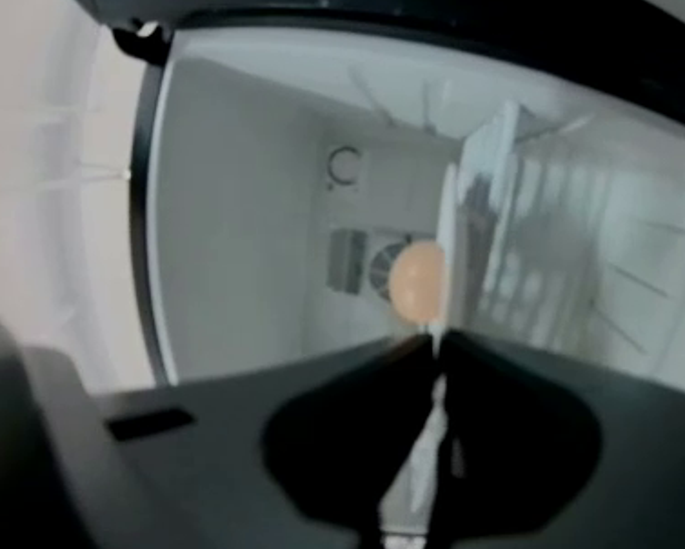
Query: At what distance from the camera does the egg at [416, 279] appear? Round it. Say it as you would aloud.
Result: Six inches.
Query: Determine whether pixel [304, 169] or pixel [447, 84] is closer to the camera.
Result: Pixel [447, 84].
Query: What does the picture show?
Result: A gripper's view into a pale, box-like compartment that looks like a fridge or freezer, with a rounded object near the fingertips.
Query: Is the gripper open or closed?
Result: The gripper looks closed or nearly closed, with its fingertips almost together.
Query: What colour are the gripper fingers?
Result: Black
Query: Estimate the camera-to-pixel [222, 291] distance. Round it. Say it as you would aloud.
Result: Ten inches.
